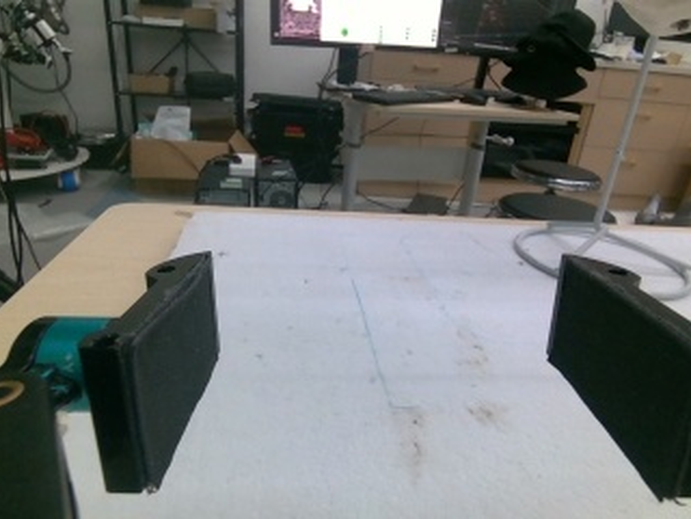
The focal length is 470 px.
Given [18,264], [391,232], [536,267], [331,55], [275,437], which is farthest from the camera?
[331,55]

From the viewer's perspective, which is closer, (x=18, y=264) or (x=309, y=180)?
(x=18, y=264)

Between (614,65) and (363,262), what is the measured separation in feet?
9.19

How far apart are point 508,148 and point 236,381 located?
2.74 metres

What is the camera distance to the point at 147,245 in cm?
40.0

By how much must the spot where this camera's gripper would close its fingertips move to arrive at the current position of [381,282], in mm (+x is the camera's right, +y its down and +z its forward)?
(17, 9, 225)

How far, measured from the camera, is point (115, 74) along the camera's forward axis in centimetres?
253.5

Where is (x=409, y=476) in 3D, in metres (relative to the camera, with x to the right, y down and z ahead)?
(0.026, 0.087, 0.189)

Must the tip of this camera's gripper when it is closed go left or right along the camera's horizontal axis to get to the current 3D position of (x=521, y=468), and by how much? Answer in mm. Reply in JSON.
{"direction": "right", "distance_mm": 66}

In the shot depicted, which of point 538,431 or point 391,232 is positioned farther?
point 391,232

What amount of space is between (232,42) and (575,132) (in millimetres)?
2115

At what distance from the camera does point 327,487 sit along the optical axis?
0.593ft

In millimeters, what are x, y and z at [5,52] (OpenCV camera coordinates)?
(-1543, -936, 2086)

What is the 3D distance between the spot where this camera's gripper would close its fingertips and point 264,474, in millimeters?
112

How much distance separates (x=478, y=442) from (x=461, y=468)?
0.060 ft

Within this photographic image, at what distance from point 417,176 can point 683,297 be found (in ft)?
5.75

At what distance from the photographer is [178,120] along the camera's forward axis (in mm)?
2383

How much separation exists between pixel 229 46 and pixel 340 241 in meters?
2.88

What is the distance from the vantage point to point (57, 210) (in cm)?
211.8

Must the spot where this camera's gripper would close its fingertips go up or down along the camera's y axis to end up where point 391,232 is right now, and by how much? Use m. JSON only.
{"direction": "up", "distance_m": 0.032}

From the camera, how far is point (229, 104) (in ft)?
9.30

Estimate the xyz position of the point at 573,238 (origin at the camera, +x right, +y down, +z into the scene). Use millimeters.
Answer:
(218, -20, 450)

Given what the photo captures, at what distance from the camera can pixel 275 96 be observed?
8.934ft

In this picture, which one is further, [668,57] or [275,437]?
[668,57]

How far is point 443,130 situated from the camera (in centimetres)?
263.0

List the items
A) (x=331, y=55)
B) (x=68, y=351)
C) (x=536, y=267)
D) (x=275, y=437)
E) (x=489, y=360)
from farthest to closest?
1. (x=331, y=55)
2. (x=536, y=267)
3. (x=489, y=360)
4. (x=275, y=437)
5. (x=68, y=351)

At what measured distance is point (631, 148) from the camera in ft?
8.92
